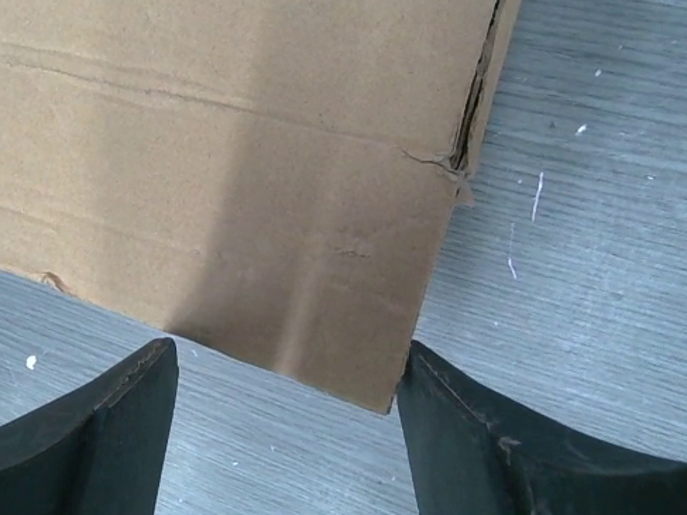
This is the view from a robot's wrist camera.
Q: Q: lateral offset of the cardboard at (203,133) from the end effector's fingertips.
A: Left by 1.9 cm.
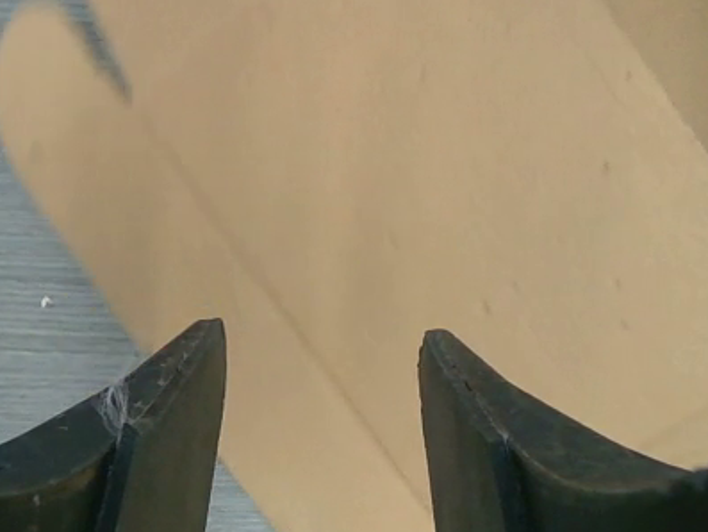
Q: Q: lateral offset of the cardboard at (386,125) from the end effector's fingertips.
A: Right by 2.6 cm.
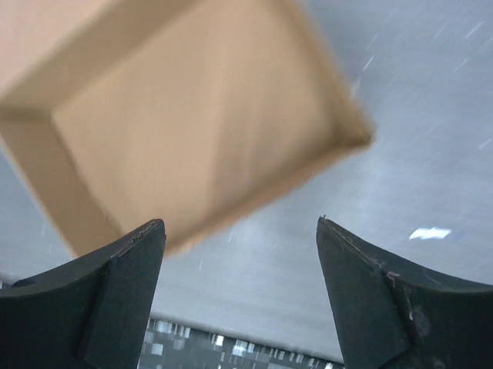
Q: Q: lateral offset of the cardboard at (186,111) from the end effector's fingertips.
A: Left by 5.1 cm.
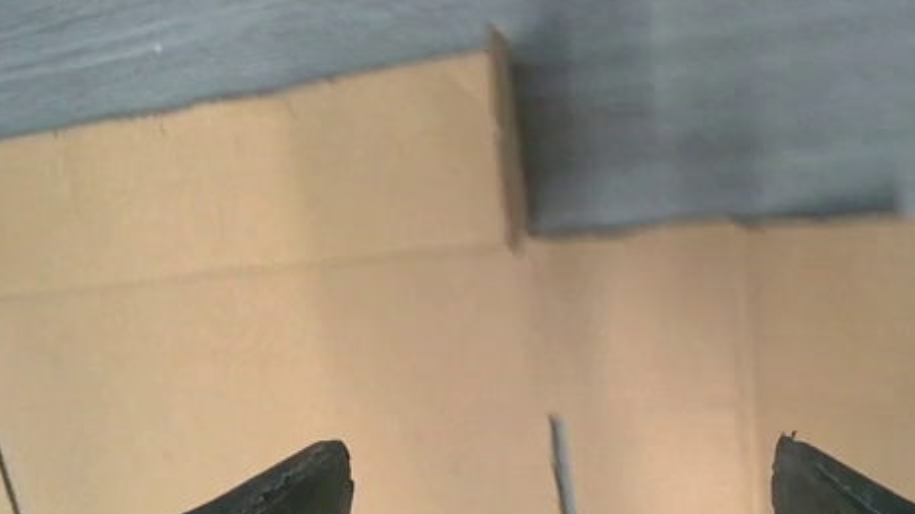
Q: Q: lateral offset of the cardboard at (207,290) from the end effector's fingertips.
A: Left by 13.0 cm.
